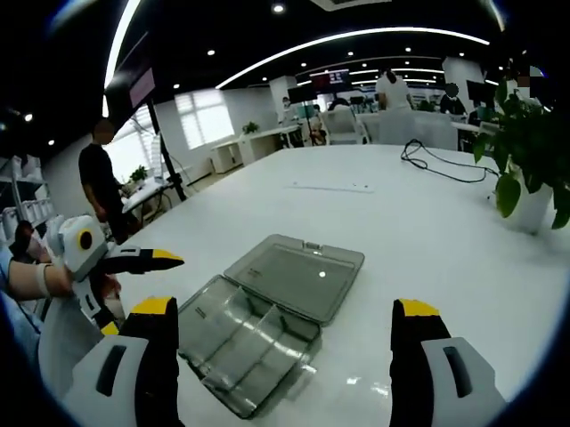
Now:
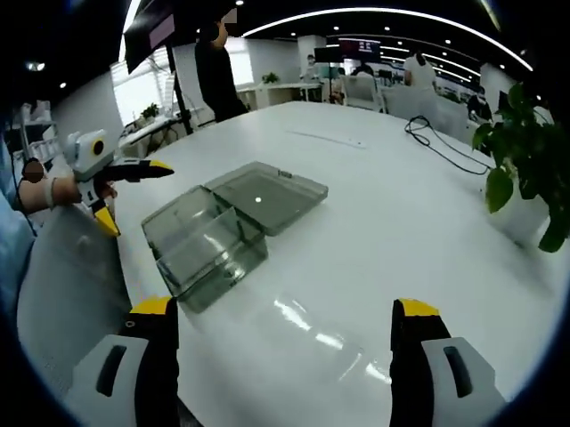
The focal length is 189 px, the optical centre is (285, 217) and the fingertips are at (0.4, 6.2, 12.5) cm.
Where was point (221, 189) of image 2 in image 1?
[244, 276]
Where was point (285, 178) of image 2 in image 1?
[312, 250]
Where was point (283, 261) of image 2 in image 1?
[340, 345]
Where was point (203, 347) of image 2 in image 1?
out of view
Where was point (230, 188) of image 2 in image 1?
[253, 271]
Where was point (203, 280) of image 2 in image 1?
[272, 396]
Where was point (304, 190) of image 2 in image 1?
[338, 261]
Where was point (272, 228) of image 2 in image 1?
[326, 320]
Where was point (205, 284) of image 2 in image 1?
[273, 397]
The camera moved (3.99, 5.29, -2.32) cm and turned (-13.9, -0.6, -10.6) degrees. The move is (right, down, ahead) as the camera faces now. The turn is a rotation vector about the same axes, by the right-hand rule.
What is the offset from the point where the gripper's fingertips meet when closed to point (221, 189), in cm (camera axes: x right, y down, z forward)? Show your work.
Same point in image 1: (244, 276)
Lens distortion: too large to triangulate
Depth by eye: about 29.1 cm
Right of the camera: about -10.4 cm
Down from the camera: about -4.5 cm
From the fingertips = (right, down, depth) - fingertips = (-10.4, -4.5, 29.1) - (0.4, 6.2, 12.5) = (-10.8, -10.7, 16.6) cm
Between the fingers? no
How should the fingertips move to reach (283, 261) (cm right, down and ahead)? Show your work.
Same point in image 1: (340, 345)
Lens distortion: too large to triangulate
Depth by eye: about 21.7 cm
Right of the camera = (x - centre x) * depth / focal length = (283 - 285) * 21.7 / 189 = -0.2 cm
Down from the camera = (y - centre y) * depth / focal length = (261 - 217) * 21.7 / 189 = 5.1 cm
From the fingertips = (right, down, depth) - fingertips = (-0.2, 5.1, 21.7) - (0.4, 6.2, 12.5) = (-0.6, -1.1, 9.2) cm
Between the fingers? no
